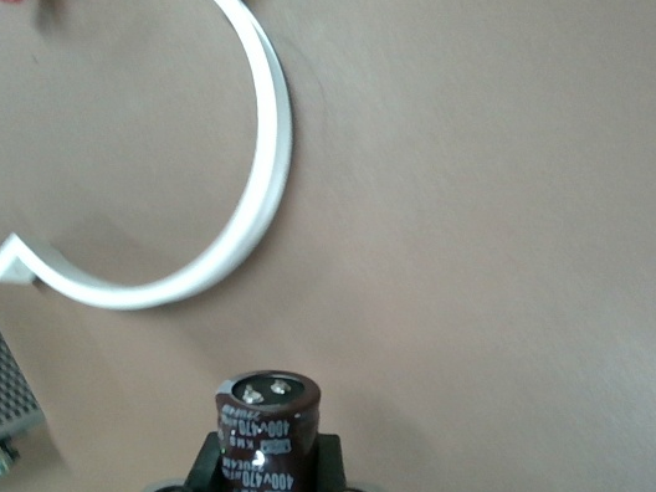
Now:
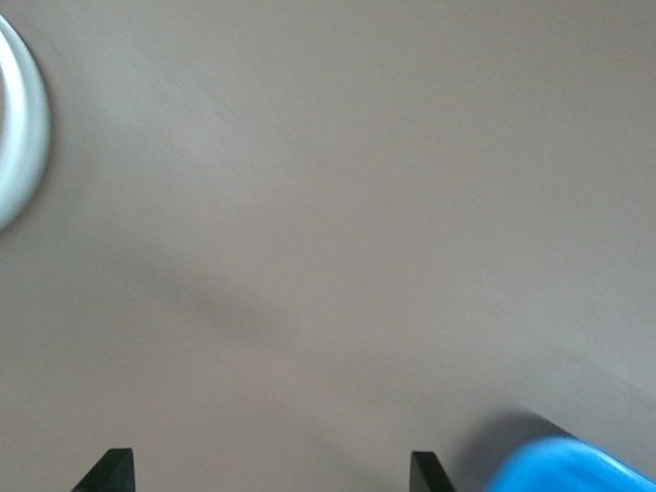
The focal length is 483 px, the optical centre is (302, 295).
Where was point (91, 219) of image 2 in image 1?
[306, 322]
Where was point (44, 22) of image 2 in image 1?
[315, 50]
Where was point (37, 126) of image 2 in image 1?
[274, 190]
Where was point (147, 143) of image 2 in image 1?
[411, 247]
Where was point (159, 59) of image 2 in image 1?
[464, 136]
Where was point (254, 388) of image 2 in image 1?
out of view
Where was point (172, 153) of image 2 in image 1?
[442, 269]
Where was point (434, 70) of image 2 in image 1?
out of view
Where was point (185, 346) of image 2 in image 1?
out of view
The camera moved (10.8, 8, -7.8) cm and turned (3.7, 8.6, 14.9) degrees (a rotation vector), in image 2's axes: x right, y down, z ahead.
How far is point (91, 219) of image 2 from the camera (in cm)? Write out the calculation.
In image 1: (306, 322)
Lens distortion: small
With the camera's turn undone = (306, 322) rotated by (-3.7, -8.6, -14.9) degrees = (245, 361)
Parallax in x = 245 - 91 = 154 px
Pixels from centre = 245 - 302 = -57 px
Depth = (focal length × move right - pixels from centre × move ahead) / parallax = (483 × 10.8 - (-57) × (-7.8)) / 154 = (5216.4 - 444.6) / 154 = 4771.8 / 154 = 31.0 cm
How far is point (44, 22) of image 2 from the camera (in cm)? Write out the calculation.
In image 1: (315, 50)
Lens distortion: small
With the camera's turn undone = (315, 50) rotated by (-3.7, -8.6, -14.9) degrees = (185, 98)
Parallax in x = 185 - 44 = 141 px
Pixels from centre = 185 - 302 = -117 px
Depth = (focal length × move right - pixels from centre × move ahead) / parallax = (483 × 10.8 - (-117) × (-7.8)) / 141 = (5216.4 - 912.6) / 141 = 4303.8 / 141 = 30.5 cm
